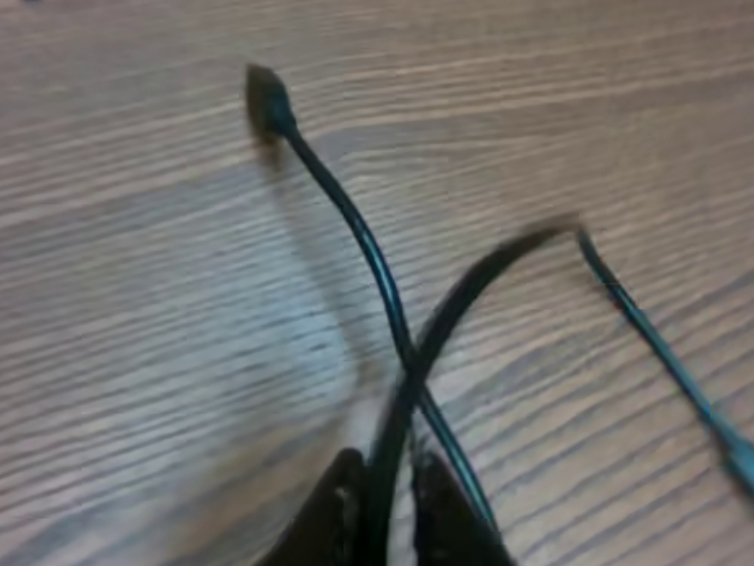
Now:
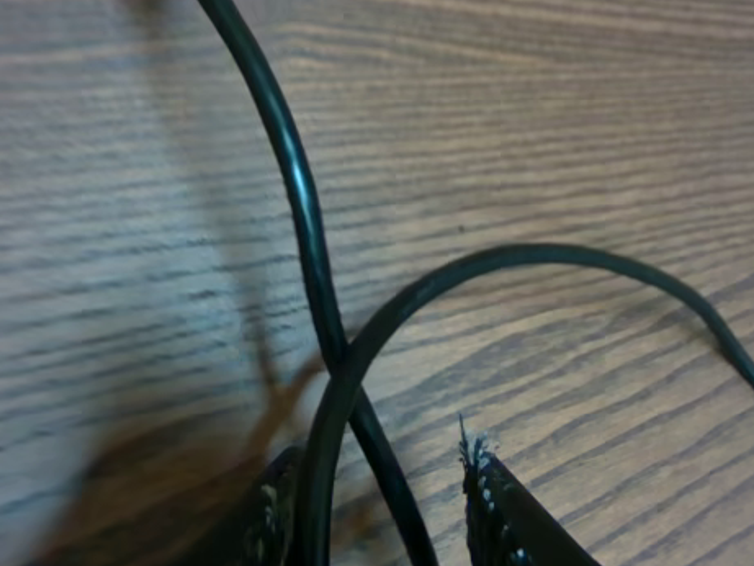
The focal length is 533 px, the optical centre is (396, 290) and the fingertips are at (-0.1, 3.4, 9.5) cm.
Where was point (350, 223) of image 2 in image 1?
[408, 286]
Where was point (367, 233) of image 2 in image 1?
[421, 290]
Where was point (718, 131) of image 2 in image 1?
[701, 161]
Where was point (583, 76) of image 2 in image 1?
[575, 141]
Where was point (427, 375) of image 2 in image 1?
[473, 384]
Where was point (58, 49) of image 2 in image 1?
[215, 204]
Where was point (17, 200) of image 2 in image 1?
[204, 302]
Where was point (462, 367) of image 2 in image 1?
[498, 376]
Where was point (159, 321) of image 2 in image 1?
[293, 367]
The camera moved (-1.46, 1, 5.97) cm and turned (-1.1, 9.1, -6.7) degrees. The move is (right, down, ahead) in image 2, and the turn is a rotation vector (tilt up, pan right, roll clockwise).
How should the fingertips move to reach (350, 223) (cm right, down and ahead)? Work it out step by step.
Same point in image 1: (408, 286)
Lens distortion: small
Without the rotation = (408, 286) rotated by (1.1, -9.1, 6.7) degrees = (324, 272)
Disparity in y = 272 − 223 = 49 px
Pixels from centre = 272 − 290 = -18 px
Depth = (focal length × move down − pixels from centre × move ahead) / disparity = (533 × 1 − (-18) × 5.97) / 49 = (533 − (-107.46)) / 49 = 640.46 / 49 = 13.1 cm
Right of the camera = (x − centre x) × depth / focal length = (350 − 396) × 13.1 / 533 = -1.1 cm
Down from the camera = (y − centre y) × depth / focal length = (223 − 290) × 13.1 / 533 = -1.6 cm
Offset = (right, down, depth) − fingertips = (-1.1, -1.6, 13.1) − (-0.1, 3.4, 9.5) = (-1.0, -5.0, 3.6) cm
Between the fingers? no
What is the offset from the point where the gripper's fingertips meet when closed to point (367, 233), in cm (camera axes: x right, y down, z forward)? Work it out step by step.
Same point in image 1: (421, 290)
Lens distortion: small
Without the rotation = (421, 290) rotated by (1.1, -9.1, 6.7) degrees = (337, 278)
Disparity in y = 278 − 233 = 45 px
Pixels from centre = 278 − 290 = -12 px
Depth = (focal length × move down − pixels from centre × move ahead) / disparity = (533 × 1 − (-12) × 5.97) / 45 = (533 − (-71.64)) / 45 = 604.64 / 45 = 13.4 cm
Right of the camera = (x − centre x) × depth / focal length = (367 − 396) × 13.4 / 533 = -0.7 cm
Down from the camera = (y − centre y) × depth / focal length = (233 − 290) × 13.4 / 533 = -1.4 cm
Offset = (right, down, depth) − fingertips = (-0.7, -1.4, 13.4) − (-0.1, 3.4, 9.5) = (-0.6, -4.8, 3.9) cm
Between the fingers? no
